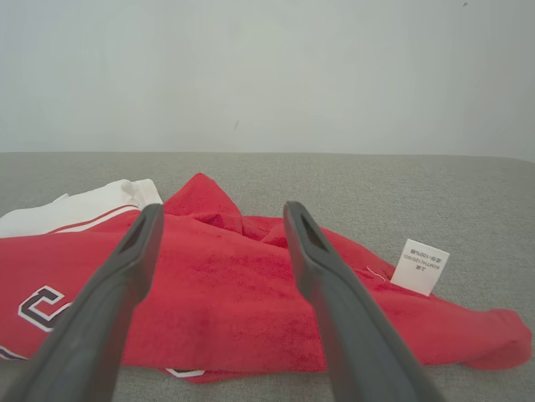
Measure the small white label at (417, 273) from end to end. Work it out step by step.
Actual size ≈ 3.1 cm
Endpoints: (411, 290), (428, 246)
Size in pixels = √((428 − 411)² + (290 − 246)²) = 47 px
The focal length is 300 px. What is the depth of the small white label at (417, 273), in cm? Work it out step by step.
Distance from the camera = focal length × actual size / size in pixels = 300 × 3.1 / 47 = 19.8 cm
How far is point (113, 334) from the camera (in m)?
0.069
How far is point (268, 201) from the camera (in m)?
0.326
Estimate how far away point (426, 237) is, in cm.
26.4
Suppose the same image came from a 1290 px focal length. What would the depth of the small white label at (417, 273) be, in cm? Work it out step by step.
Distance from the camera = focal length × actual size / size in pixels = 1290 × 3.1 / 47 = 85.1 cm
